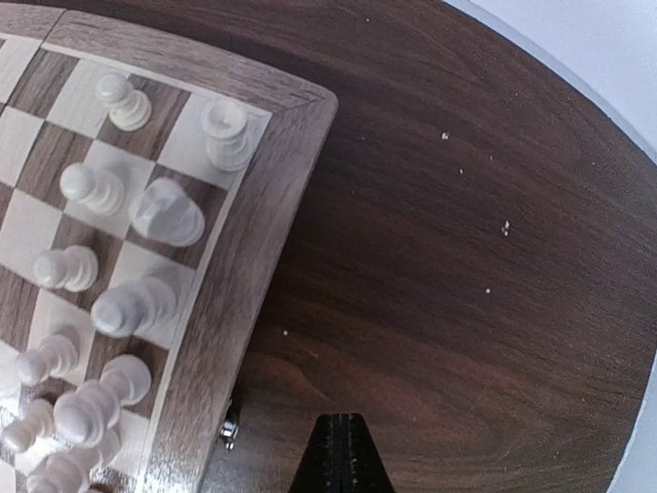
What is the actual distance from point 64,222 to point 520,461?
269 mm

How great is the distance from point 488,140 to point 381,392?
14.4 cm

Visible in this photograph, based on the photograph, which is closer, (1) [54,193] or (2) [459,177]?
(1) [54,193]

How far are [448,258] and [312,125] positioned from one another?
3.53 inches

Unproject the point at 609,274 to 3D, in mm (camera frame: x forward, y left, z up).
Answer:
(192, -195, -22)

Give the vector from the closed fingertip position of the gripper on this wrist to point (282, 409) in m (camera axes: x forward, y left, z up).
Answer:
(0.049, 0.024, -0.018)

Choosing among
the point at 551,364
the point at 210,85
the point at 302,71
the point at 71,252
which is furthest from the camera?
the point at 551,364

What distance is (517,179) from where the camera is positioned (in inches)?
6.97

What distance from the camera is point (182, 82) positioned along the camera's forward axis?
11.6 centimetres

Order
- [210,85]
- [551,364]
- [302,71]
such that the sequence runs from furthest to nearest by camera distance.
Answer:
1. [551,364]
2. [302,71]
3. [210,85]

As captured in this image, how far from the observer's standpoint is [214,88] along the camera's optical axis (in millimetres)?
119

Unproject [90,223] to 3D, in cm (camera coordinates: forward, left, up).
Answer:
(10.6, 8.9, 0.8)

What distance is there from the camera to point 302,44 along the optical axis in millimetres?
156

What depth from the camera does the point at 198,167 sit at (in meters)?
0.116

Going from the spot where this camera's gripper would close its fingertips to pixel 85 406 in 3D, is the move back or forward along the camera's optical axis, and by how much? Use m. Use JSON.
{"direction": "back", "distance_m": 0.018}

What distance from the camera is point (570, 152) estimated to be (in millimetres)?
191

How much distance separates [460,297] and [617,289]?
0.148 m

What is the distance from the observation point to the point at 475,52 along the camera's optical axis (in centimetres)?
18.0

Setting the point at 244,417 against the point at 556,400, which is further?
the point at 556,400

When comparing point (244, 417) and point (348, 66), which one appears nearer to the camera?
point (244, 417)

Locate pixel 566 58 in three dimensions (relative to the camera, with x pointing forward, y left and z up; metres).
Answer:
(0.199, -0.178, 0.143)

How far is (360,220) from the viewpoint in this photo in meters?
0.155

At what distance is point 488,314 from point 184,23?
8.60 inches

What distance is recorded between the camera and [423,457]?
154mm

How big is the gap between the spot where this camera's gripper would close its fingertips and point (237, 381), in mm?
63

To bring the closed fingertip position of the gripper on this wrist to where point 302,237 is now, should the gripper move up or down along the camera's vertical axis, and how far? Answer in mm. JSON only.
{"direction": "up", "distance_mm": 57}

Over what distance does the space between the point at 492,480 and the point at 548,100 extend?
0.808 feet
